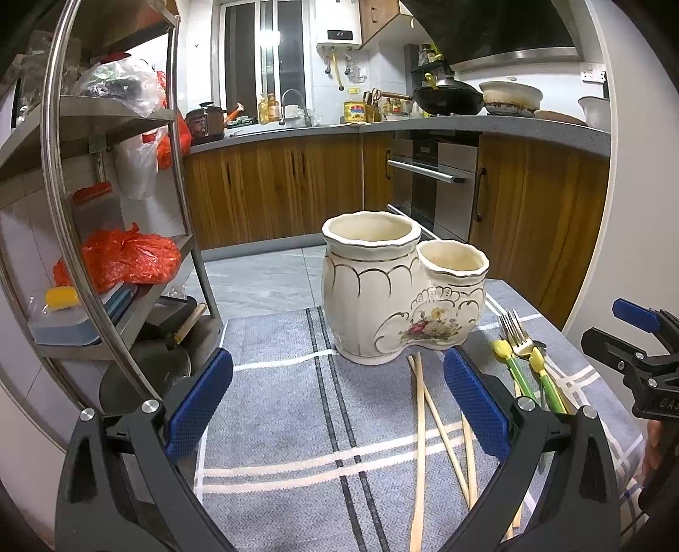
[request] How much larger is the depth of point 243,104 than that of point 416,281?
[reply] About 1506 millimeters further away.
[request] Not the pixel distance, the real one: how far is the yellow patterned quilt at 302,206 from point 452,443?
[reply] No yellow patterned quilt in view, so I can't say.
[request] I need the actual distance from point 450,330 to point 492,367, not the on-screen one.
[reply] Around 69 millimeters, point to point.
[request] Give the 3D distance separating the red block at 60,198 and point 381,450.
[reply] I'd need a view that shows the red block, and this one doesn't.
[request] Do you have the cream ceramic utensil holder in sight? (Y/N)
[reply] Y
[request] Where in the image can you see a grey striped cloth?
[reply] 276,420
